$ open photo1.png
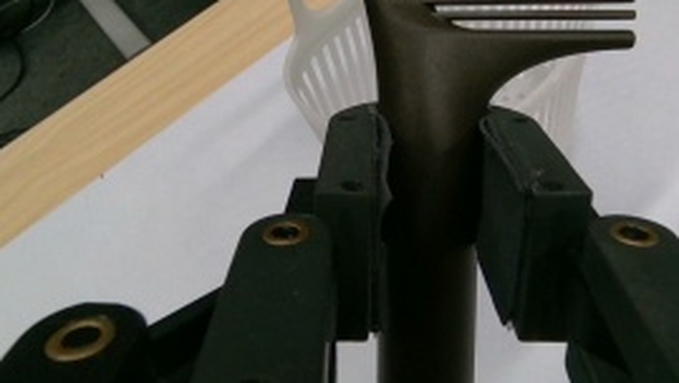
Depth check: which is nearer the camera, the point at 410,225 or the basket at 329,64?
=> the point at 410,225
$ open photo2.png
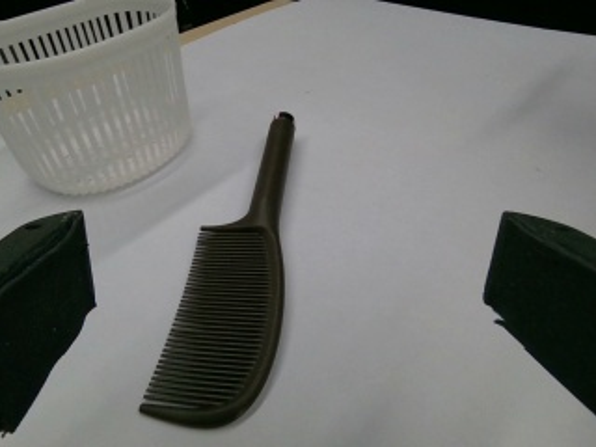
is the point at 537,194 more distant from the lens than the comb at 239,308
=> yes
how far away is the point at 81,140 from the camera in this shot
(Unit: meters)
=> 0.226 m
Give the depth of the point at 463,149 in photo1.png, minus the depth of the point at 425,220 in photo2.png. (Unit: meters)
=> -0.148 m
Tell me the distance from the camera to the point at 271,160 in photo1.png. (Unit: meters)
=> 0.302 m
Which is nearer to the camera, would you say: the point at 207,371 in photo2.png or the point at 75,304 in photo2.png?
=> the point at 75,304 in photo2.png
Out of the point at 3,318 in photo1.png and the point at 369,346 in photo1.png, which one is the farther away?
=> the point at 3,318 in photo1.png
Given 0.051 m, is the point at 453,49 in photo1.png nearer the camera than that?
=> no
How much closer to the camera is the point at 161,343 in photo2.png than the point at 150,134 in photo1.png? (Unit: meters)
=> 0.181 m
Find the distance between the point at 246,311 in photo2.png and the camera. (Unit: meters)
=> 0.186 m
